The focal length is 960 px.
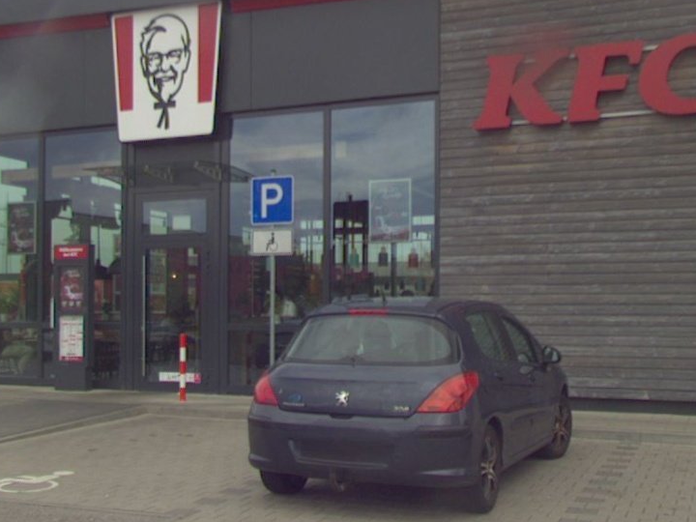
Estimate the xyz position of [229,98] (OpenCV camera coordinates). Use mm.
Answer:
(-1766, -2330, 14217)

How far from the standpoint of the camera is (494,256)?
12.6 m

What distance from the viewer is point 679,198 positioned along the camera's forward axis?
39.1ft

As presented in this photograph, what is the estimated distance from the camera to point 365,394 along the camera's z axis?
6.49 meters

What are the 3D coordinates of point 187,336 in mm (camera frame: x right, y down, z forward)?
(-2263, 1039, 13337)

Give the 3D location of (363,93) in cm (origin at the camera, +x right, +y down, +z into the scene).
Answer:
(20, -217, 1305)

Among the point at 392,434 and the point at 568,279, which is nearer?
the point at 392,434

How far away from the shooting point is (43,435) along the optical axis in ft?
34.6

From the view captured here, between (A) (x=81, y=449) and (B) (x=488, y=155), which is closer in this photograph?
(A) (x=81, y=449)

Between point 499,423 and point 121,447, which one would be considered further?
point 121,447

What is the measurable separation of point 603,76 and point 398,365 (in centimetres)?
684

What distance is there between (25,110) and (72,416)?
596cm

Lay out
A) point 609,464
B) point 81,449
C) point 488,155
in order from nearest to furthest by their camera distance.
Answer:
point 609,464 < point 81,449 < point 488,155

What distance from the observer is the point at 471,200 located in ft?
41.9

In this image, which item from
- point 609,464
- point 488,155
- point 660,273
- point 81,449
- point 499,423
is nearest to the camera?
point 499,423

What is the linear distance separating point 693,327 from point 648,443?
2195 millimetres

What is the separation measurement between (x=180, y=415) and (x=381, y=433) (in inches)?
252

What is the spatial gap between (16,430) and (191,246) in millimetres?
4497

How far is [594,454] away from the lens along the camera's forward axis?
30.6 feet

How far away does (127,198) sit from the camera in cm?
1485

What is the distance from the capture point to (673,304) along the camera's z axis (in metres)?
11.8

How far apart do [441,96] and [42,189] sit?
6.78m

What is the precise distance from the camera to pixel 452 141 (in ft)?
42.3
